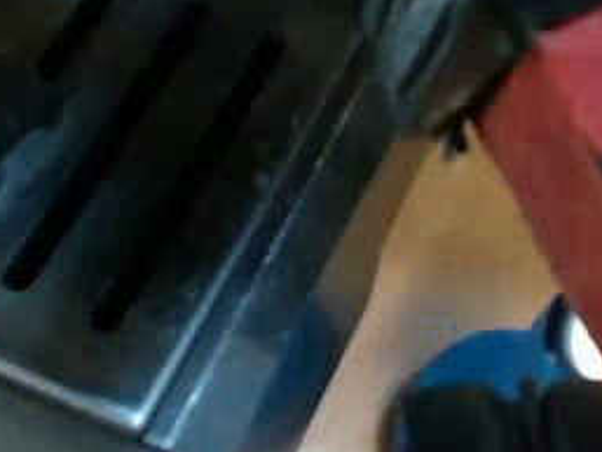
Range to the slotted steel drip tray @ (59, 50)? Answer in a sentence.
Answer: It's about 26 centimetres away.
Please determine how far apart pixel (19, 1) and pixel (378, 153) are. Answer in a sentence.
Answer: That's roughly 7 centimetres.
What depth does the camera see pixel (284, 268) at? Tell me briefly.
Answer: Maybe 25 centimetres.
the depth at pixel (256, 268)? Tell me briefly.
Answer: 25 centimetres, roughly.
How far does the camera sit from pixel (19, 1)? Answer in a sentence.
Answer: It's roughly 26 centimetres from the lens.
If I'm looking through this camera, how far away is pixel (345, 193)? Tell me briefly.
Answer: Maybe 26 centimetres.
